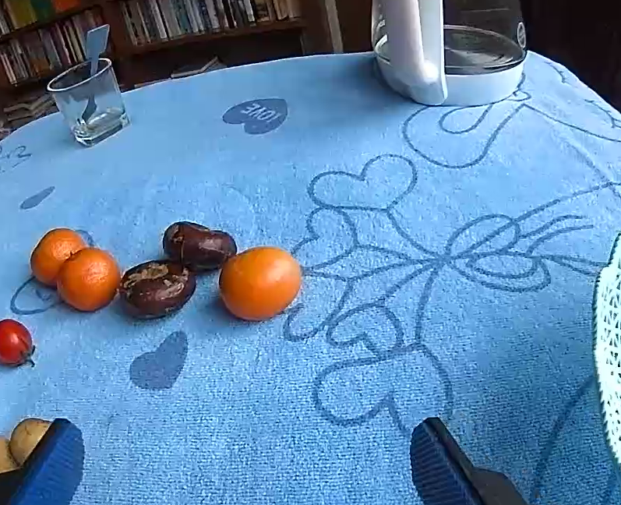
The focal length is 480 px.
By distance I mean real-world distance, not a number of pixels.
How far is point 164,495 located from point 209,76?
0.484m

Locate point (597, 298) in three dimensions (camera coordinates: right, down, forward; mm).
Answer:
(108, 14, 155)

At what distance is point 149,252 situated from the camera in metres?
0.301

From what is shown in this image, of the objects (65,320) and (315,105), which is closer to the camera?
(65,320)

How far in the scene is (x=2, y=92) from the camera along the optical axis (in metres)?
1.994

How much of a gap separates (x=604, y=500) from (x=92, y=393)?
245mm

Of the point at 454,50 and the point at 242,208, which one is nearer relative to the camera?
the point at 242,208

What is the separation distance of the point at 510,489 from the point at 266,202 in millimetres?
263

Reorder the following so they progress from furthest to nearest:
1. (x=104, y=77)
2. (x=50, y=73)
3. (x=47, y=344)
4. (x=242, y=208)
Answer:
(x=50, y=73)
(x=104, y=77)
(x=242, y=208)
(x=47, y=344)

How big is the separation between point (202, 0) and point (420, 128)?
1610 millimetres

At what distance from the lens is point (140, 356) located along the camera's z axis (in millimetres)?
235

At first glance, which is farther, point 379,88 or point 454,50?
point 379,88

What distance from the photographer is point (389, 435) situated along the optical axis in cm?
18.7

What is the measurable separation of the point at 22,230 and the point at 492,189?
0.358 metres

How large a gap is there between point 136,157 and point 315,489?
0.334 m

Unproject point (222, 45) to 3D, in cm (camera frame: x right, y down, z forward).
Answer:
(-32.7, -83.6, 177.3)

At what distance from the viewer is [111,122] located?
46.6 cm

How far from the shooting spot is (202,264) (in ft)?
0.863

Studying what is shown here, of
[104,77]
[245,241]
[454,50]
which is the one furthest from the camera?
[104,77]

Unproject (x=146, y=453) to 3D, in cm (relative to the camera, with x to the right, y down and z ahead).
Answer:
(-7.1, 8.9, 19.0)

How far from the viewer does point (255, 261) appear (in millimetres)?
236

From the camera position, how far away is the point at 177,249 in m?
0.260

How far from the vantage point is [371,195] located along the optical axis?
0.309 m
